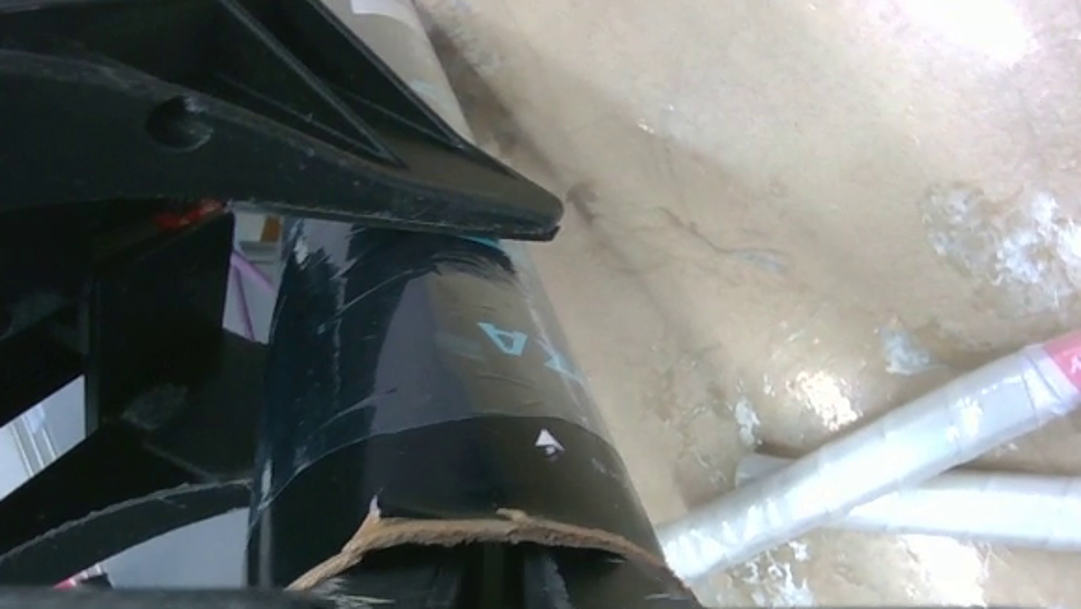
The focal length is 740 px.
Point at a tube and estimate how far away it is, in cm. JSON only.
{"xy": [1020, 391], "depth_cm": 23.4}
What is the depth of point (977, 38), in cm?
26.5
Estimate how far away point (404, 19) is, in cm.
30.4
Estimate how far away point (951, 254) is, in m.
0.277
